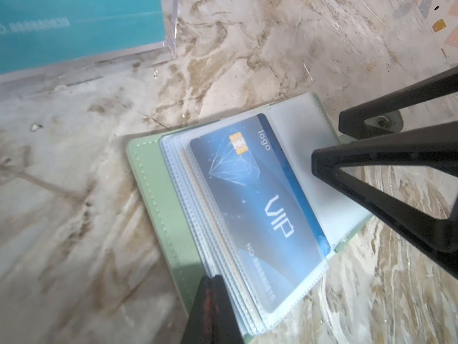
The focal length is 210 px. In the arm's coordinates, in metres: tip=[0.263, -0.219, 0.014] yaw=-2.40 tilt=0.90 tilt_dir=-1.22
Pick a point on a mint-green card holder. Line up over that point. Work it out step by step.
Mint-green card holder: at (157, 201)
Where the gripper would land: (202, 290)
Offset right in the image ≈ -0.026 m
Offset up in the image ≈ 0.036 m
Image right, in the arm's axes = (cos(yaw), sin(yaw)) = (cos(-2.40), sin(-2.40)) = (-0.737, -0.675)
Image up, in the arm's axes = (-sin(yaw), cos(yaw)) = (0.675, -0.737)
Move = offset right × image right + offset up × image up = -0.026 × (-0.737, -0.675) + 0.036 × (0.675, -0.737) = (0.043, -0.009) m
Goal = tip + move = (0.263, -0.219) + (0.043, -0.009) = (0.306, -0.228) m
Length of the move = √(0.043² + (-0.009)²) = 0.044 m
Already lined up (within 0.02 m)? 0.044 ≥ 0.02, so no
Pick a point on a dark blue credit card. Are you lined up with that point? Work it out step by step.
Dark blue credit card: at (258, 207)
Where the gripper would land: (202, 290)
Offset right in the image ≈ 0.023 m
Offset up in the image ≈ 0.036 m
Image right, in the arm's axes = (cos(yaw), sin(yaw)) = (cos(-2.40), sin(-2.40)) = (-0.737, -0.675)
Image up, in the arm's axes = (-sin(yaw), cos(yaw)) = (0.675, -0.737)
Move = offset right × image right + offset up × image up = 0.023 × (-0.737, -0.675) + 0.036 × (0.675, -0.737) = (0.007, -0.042) m
Goal = tip + move = (0.263, -0.219) + (0.007, -0.042) = (0.270, -0.261) m
Length of the move = √(0.007² + (-0.042)²) = 0.043 m
Lined up (within 0.02 m)? 0.043 ≥ 0.02, so no
